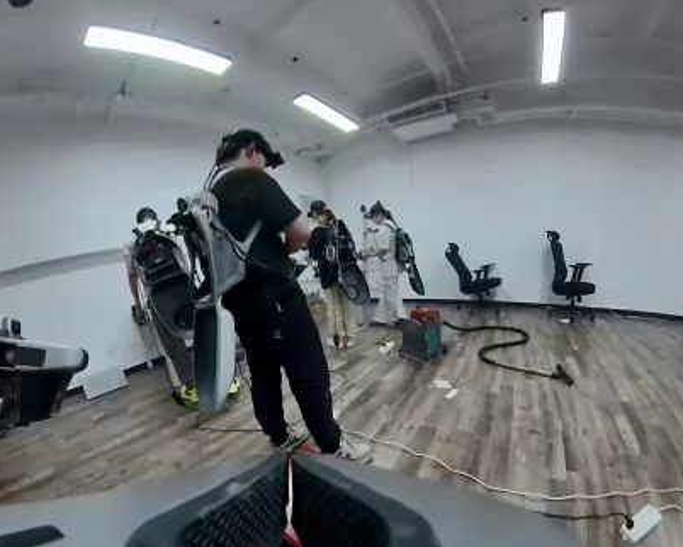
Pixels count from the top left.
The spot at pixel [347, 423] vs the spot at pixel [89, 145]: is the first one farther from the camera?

no

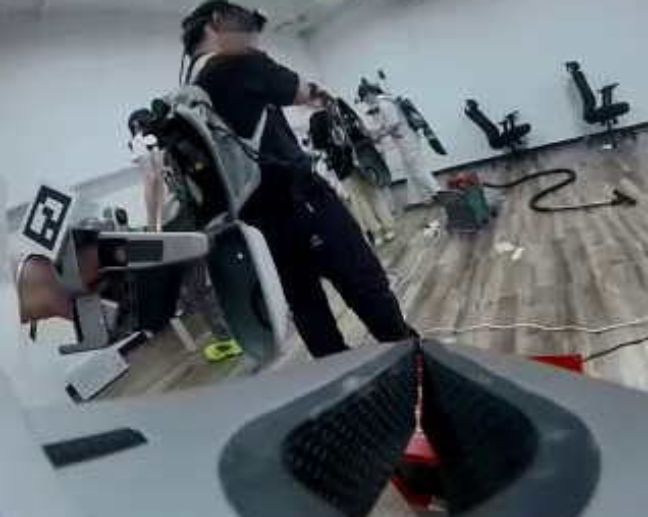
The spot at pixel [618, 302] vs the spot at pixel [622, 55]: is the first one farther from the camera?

no

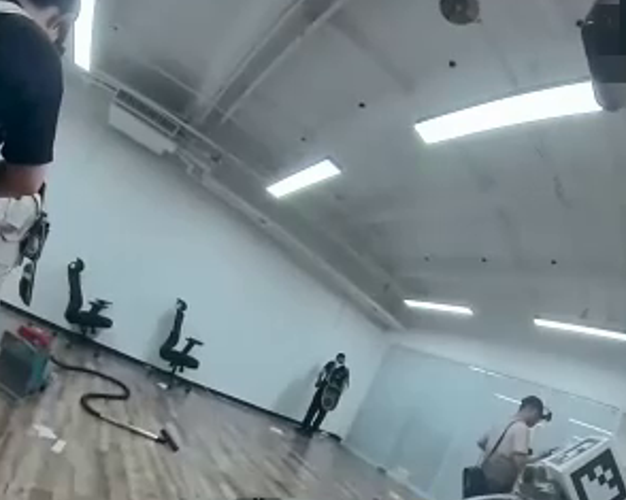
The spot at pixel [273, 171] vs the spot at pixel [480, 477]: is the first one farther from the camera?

yes

